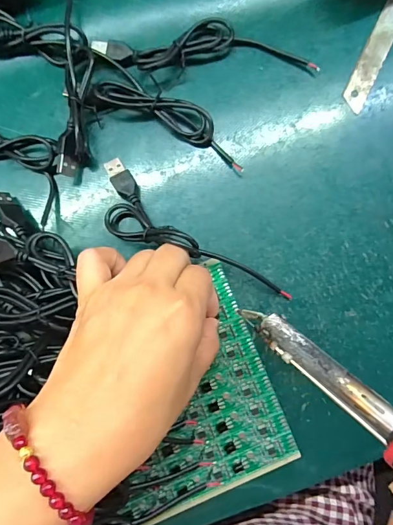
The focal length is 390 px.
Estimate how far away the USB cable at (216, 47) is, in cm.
27.7
